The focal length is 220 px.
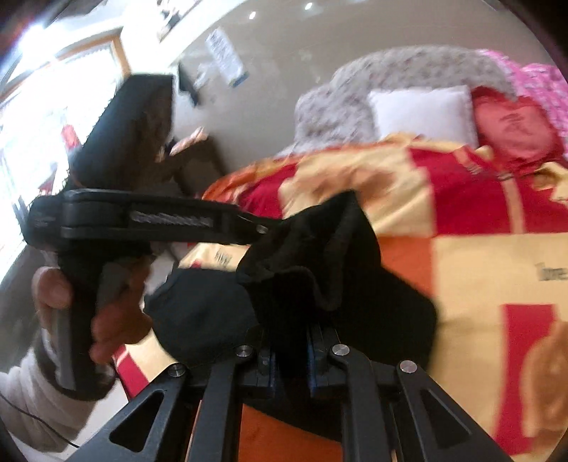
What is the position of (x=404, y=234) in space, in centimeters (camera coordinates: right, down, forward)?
(15.3, -2.2, 25.2)

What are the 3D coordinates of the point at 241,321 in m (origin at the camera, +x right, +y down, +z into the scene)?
(-0.050, 0.078, 0.235)

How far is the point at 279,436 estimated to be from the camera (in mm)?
137

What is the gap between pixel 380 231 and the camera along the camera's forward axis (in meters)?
0.266

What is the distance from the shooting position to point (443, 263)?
8.19 inches

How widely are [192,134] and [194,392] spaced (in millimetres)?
1971

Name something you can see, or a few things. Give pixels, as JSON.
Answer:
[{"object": "black fabric pants", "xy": [341, 256]}]

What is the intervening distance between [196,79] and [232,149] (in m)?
0.736

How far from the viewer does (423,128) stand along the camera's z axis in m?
0.527

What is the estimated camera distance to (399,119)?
58.0 centimetres

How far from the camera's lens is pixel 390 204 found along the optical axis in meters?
0.273

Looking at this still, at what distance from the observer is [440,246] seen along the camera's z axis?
223 millimetres

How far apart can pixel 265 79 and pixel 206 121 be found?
2.317 ft

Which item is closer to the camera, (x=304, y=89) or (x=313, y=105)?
(x=313, y=105)

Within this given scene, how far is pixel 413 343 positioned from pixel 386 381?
11.2cm

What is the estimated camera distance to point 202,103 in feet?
4.671

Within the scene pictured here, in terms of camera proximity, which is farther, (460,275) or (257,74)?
(257,74)

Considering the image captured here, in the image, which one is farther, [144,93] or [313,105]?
[313,105]
